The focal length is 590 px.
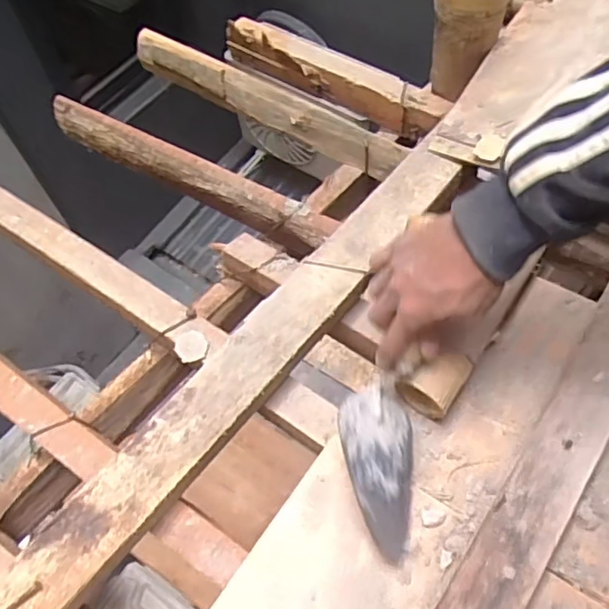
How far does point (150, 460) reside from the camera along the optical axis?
19.44 inches

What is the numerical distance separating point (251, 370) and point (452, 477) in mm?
199

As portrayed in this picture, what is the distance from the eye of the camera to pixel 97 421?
0.63 m

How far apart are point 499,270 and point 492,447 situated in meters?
0.19

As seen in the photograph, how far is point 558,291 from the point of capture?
0.59m

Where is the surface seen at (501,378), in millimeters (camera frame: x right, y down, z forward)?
(185, 70, 552)

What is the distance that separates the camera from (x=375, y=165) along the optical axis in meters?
0.77

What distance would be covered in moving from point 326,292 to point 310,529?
216mm

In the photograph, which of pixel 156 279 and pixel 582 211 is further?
pixel 156 279

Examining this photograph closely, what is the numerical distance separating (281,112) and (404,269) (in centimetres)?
44.8

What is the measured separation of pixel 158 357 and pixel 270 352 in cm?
17.4

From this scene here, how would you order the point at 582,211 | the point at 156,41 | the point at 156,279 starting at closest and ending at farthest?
the point at 582,211 < the point at 156,41 < the point at 156,279

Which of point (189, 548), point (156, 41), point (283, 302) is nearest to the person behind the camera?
point (189, 548)

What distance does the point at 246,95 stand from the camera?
83.2 centimetres

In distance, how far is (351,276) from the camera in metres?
0.58

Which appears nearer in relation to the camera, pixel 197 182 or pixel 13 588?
pixel 13 588

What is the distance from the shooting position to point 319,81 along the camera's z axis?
83.3 centimetres

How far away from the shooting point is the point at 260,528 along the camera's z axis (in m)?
2.41

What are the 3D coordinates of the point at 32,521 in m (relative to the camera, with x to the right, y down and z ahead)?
(-0.277, 0.221, 0.597)

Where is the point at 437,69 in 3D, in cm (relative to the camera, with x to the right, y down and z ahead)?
(17.1, -30.1, 75.3)

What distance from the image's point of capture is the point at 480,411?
532 millimetres

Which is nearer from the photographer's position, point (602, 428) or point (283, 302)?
point (602, 428)
